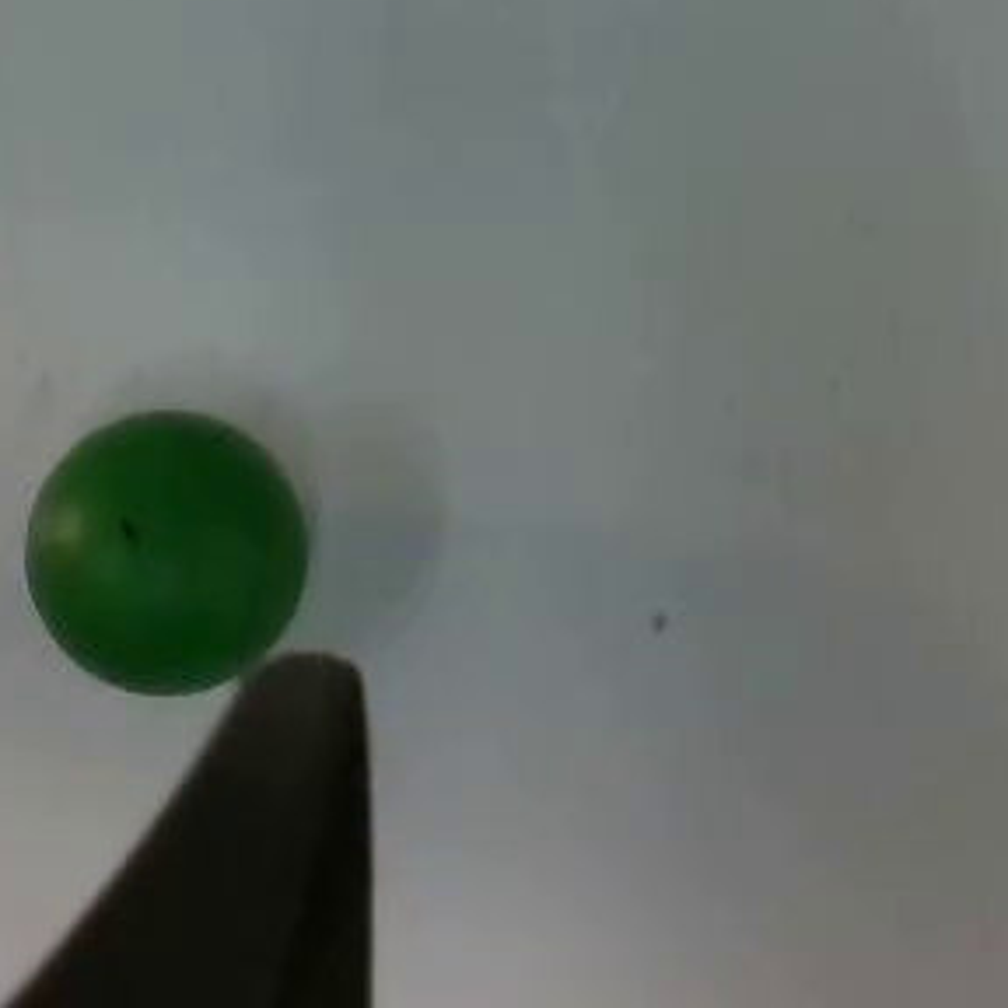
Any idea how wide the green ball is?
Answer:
around 4.3cm
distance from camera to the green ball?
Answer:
around 32.0cm
